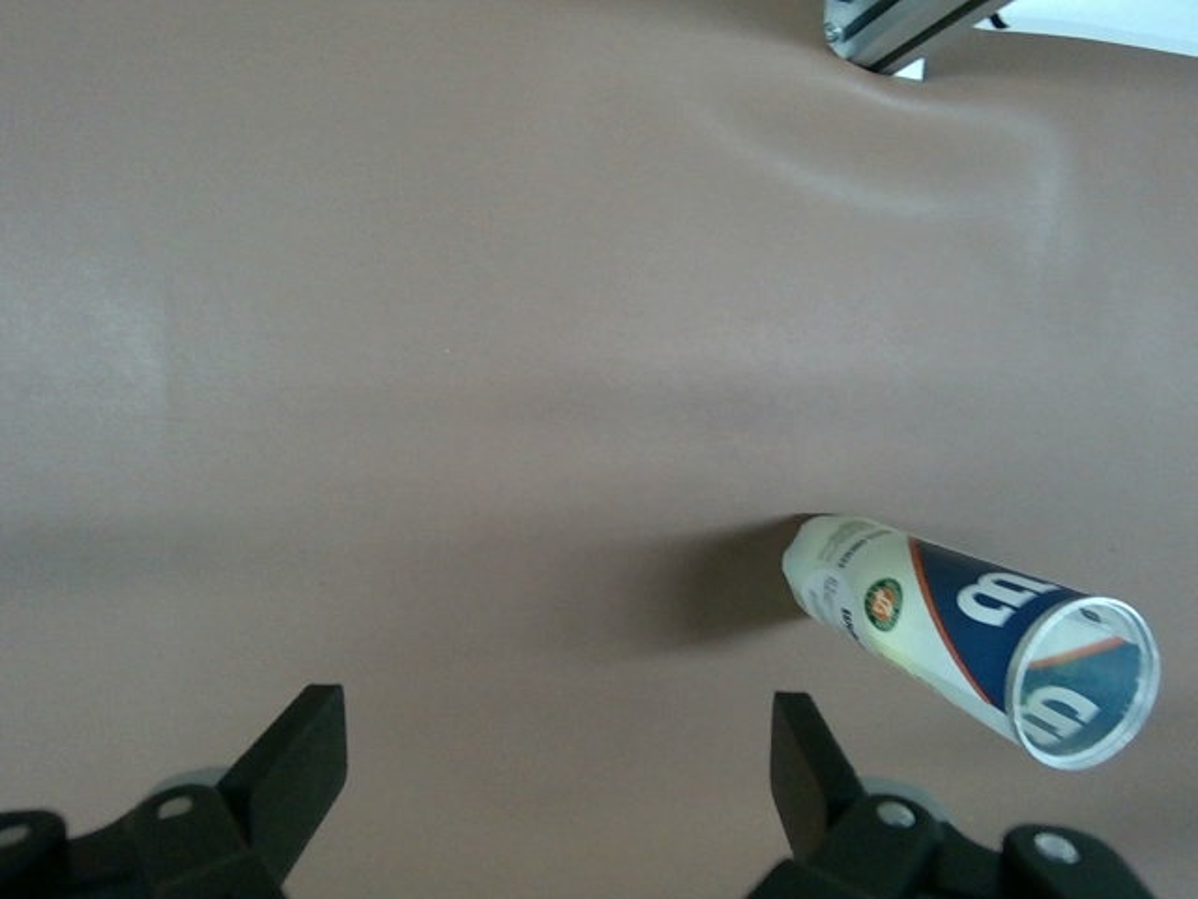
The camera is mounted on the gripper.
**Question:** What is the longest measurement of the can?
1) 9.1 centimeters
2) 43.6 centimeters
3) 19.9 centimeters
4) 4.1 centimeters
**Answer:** 3

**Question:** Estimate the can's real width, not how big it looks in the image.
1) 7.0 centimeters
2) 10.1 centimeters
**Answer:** 1

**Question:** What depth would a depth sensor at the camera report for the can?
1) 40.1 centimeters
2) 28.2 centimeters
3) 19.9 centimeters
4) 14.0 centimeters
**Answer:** 1

